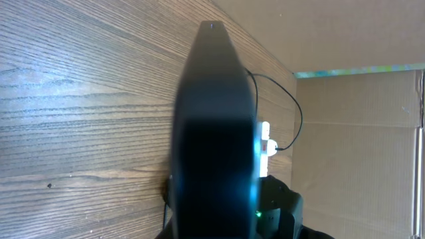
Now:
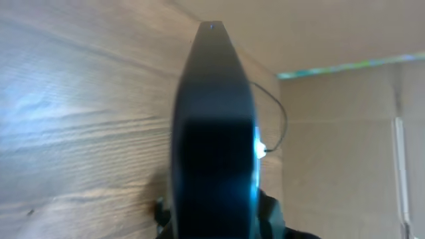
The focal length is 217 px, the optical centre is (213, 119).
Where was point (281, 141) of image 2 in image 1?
[294, 140]
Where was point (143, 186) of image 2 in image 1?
[155, 172]
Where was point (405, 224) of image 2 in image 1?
[415, 236]
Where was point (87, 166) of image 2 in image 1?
[104, 147]
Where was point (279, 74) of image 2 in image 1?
[297, 73]
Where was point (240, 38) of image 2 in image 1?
[262, 32]
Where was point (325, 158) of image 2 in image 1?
[338, 161]
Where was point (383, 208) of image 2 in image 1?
[395, 219]
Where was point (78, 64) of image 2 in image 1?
[102, 44]
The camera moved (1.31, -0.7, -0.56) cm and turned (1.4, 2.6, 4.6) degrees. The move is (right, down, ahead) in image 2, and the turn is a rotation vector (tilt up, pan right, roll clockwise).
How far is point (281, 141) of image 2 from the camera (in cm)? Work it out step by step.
In image 1: (294, 140)
Lens distortion: small
With the camera's turn undone = (294, 140) rotated by (-1.4, -2.6, -4.6) degrees = (285, 139)
Parallax in x = 285 - 281 = 4 px, too small to triangulate
Estimated depth: about 101.8 cm
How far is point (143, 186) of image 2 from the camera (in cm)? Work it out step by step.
In image 1: (155, 172)
Lens distortion: small
With the camera's turn undone = (155, 172) rotated by (-1.4, -2.6, -4.6) degrees = (149, 183)
Parallax in x = 149 - 143 = 6 px, too small to triangulate
Estimated depth: about 38.2 cm
